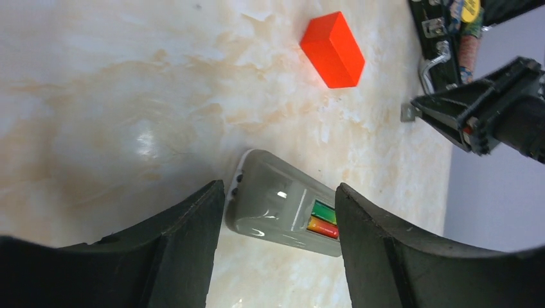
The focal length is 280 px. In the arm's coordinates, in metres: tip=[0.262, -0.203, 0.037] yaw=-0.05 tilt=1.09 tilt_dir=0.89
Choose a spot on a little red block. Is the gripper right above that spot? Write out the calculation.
Little red block: at (330, 47)
Going straight down, the gripper lands at: (264, 187)
Error right in the image: about 0.057 m
Error up in the image: about 0.088 m
Image right, in the arm's axes = (cos(yaw), sin(yaw)) = (cos(-0.05), sin(-0.05)) = (0.999, -0.050)
Image up, in the arm's axes = (-sin(yaw), cos(yaw)) = (0.050, 0.999)
Move = error right * image right + error up * image up = 0.057 * (0.999, -0.050) + 0.088 * (0.050, 0.999) = (0.061, 0.085) m
Goal = tip + move = (0.262, -0.203) + (0.061, 0.085) = (0.323, -0.118) m
Length of the move = sqrt(0.061^2 + 0.085^2) = 0.105 m
Lined up (within 0.02 m)? 0.105 >= 0.02, so no
